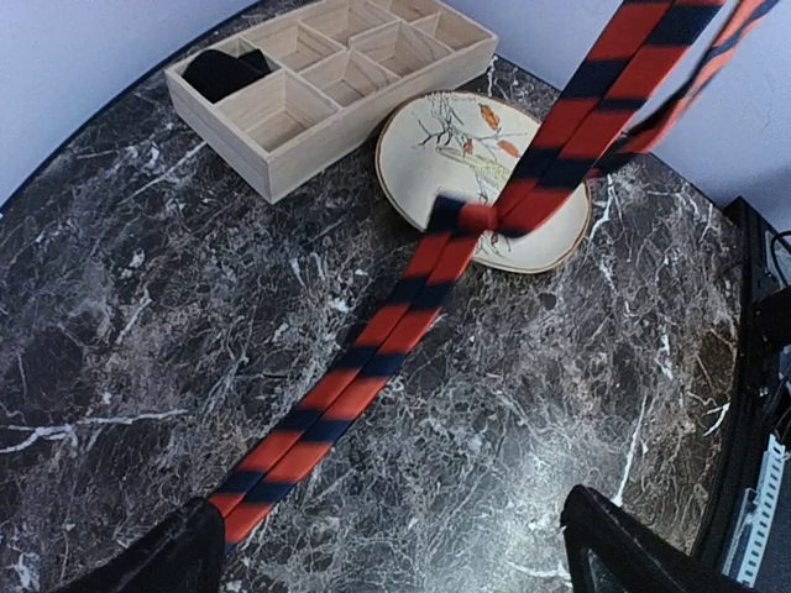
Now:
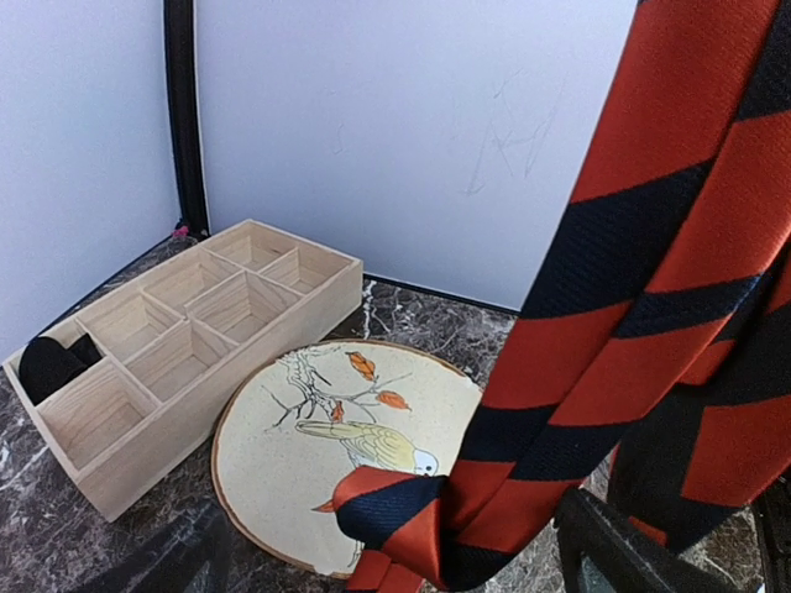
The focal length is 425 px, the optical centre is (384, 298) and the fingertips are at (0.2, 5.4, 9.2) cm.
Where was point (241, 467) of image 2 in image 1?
[396, 169]
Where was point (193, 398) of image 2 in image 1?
[366, 109]
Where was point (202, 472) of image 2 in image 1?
[355, 171]
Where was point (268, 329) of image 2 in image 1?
[427, 69]
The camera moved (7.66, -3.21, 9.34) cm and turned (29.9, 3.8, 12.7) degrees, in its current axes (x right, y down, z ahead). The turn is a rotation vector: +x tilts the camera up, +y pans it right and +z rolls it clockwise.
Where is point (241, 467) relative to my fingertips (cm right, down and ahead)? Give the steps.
Same point in image 1: (396, 169)
Lens distortion: too large to triangulate
Estimated depth ≈ 25.1 cm
Right of the camera ≈ -9.3 cm
Down from the camera ≈ 11.0 cm
From the fingertips = (right, down, depth) − fingertips = (-9.3, 11.0, 25.1) − (0.2, 5.4, 9.2) = (-9.5, 5.6, 15.9) cm
Is that point where the fingertips would close? no
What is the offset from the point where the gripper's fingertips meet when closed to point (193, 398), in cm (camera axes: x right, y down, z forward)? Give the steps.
Same point in image 1: (366, 109)
Lens distortion: too large to triangulate
Estimated depth ≈ 26.1 cm
Right of the camera ≈ -12.9 cm
Down from the camera ≈ 6.8 cm
From the fingertips = (right, down, depth) − fingertips = (-12.9, 6.8, 26.1) − (0.2, 5.4, 9.2) = (-13.1, 1.4, 16.9) cm
Is that point where the fingertips would close? no
